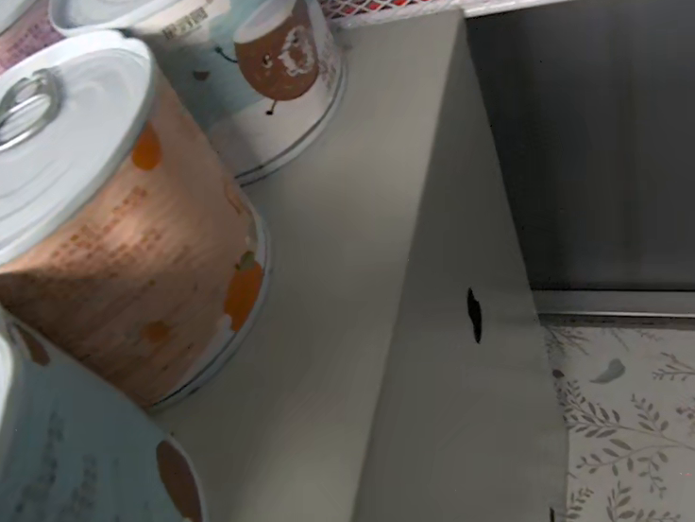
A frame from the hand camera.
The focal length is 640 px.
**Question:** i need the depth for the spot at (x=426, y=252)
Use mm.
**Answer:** 178mm

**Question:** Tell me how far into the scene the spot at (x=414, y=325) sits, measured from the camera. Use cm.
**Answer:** 17cm

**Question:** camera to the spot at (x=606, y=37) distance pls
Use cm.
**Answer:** 36cm

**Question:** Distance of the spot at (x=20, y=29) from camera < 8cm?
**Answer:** no

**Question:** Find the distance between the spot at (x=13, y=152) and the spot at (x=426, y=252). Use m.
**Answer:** 0.11m

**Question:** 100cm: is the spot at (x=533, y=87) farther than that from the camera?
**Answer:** no

